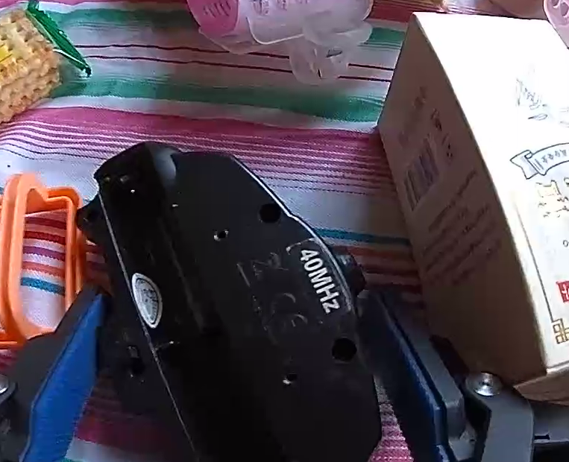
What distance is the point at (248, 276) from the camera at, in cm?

10.1 cm from the camera.

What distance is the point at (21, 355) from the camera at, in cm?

8.0 cm from the camera.

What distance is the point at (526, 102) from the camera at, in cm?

9.7 cm from the camera.

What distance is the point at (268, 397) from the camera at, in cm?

9.1 cm from the camera.

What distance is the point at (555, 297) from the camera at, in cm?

7.6 cm from the camera.

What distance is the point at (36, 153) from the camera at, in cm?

14.2 cm from the camera.

